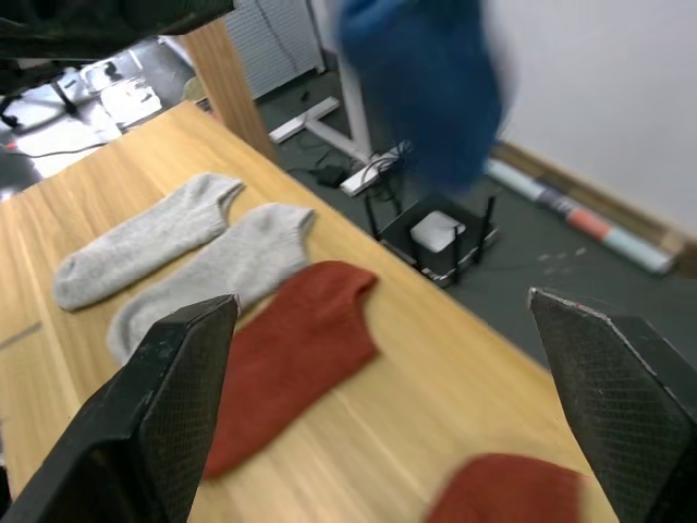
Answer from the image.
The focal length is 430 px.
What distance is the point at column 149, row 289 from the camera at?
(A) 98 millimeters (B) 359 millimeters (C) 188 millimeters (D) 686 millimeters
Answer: (B)
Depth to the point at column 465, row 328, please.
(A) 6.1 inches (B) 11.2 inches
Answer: (B)
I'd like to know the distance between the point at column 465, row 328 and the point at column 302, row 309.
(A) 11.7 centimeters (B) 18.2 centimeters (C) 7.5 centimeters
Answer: (A)
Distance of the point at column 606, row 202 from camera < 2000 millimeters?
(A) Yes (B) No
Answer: (A)
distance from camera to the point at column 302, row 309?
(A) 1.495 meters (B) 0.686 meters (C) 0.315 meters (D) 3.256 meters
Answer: (C)
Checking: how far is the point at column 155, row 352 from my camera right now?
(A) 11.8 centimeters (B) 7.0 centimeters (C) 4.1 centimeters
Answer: (B)
